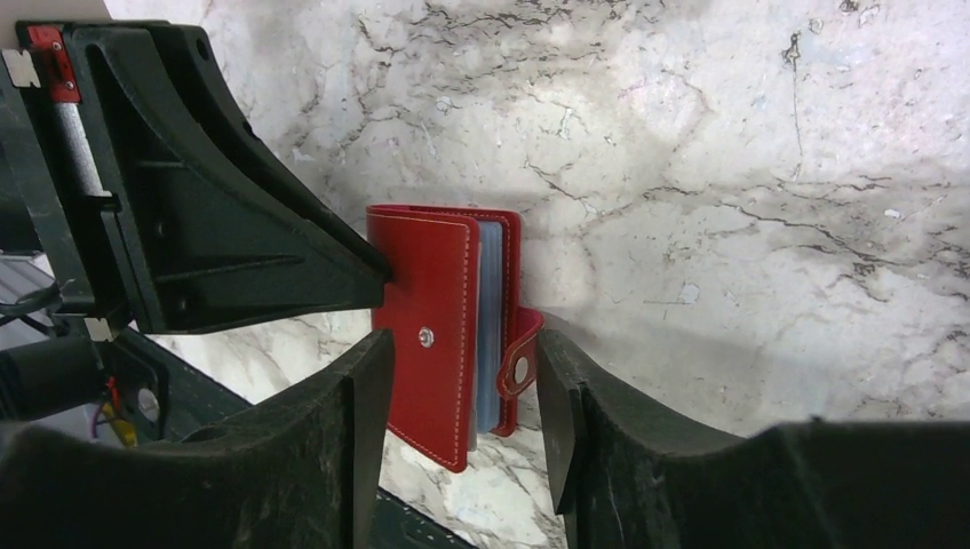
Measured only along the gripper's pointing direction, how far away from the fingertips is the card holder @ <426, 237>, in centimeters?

5.7

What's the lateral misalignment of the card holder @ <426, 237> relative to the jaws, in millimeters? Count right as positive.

-17

